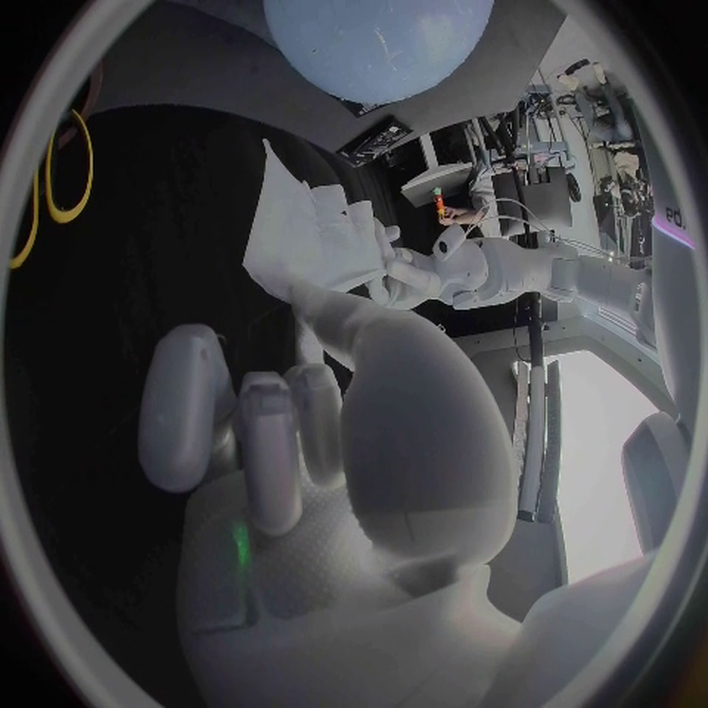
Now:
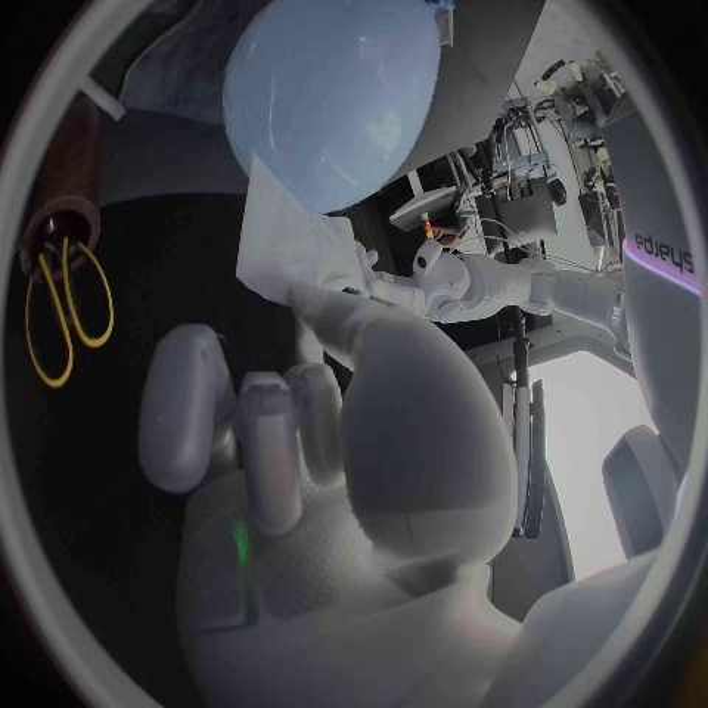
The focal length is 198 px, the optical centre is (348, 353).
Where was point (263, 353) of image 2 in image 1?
[265, 306]
